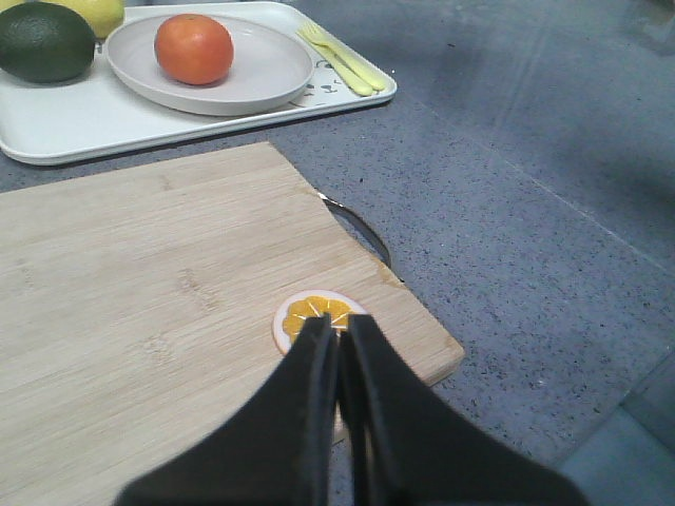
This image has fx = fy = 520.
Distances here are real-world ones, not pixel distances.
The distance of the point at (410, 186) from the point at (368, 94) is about 6in.
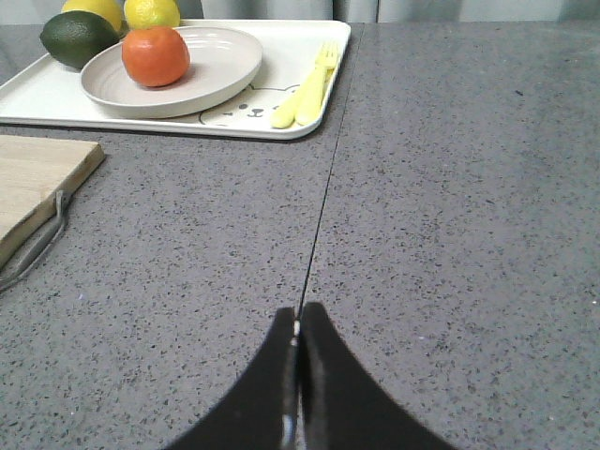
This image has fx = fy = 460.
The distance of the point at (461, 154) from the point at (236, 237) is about 8in.
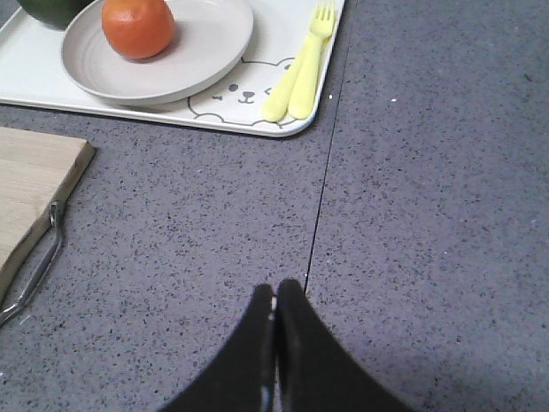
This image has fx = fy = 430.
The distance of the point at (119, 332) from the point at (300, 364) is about 10in.
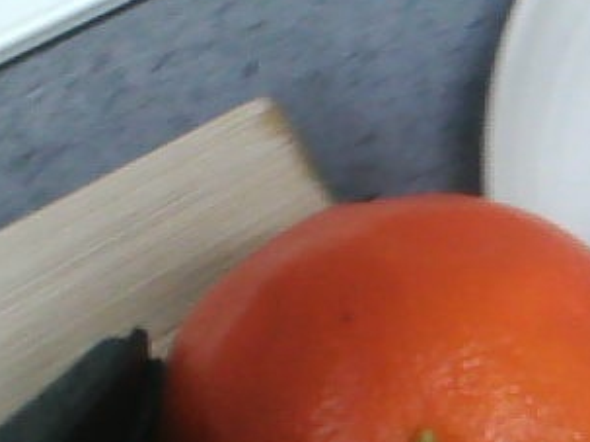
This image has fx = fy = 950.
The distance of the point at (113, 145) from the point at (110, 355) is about 5in.
